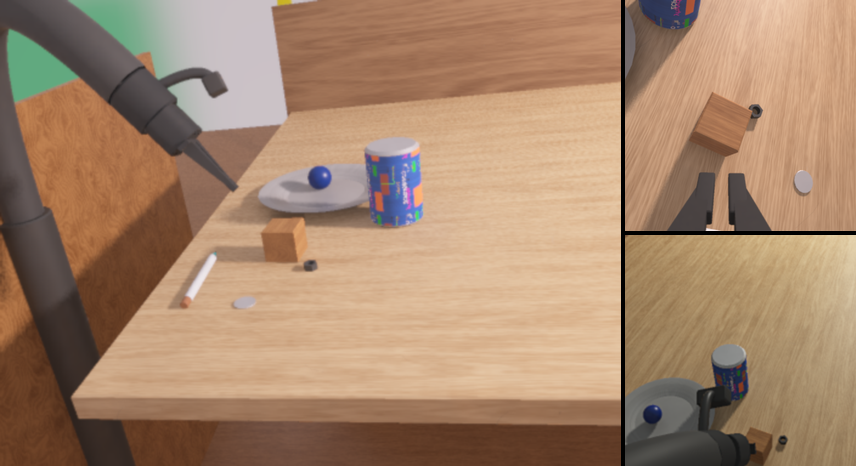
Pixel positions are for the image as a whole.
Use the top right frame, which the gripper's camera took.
[request] Looking at this photo, what's the depth of the cube at pixel (721, 125) (centimetres)?
[reply] 17.7 cm
[request] How much farther into the scene does the point at (842, 130) lie than the coin at pixel (803, 181) (centimetres)?
[reply] 4.9 cm
[request] Depth to the nut at pixel (758, 110), please. Report lengths in centimetres.
[reply] 24.3 cm
[request] From where this photo was taken, how far away is the point at (690, 102) (centimetres)?
[reply] 22.0 cm
[request] What's the range from the camera to the point at (699, 133) (centimetres)?
[reply] 16.8 cm
[request] does the point at (638, 174) sit closer to the lens than the point at (678, 121) does
Write 1 for yes and 0 for no.
[reply] 1
[request] Checking: how far is the point at (674, 95) from my camera right now (centimetres)?
[reply] 21.5 cm
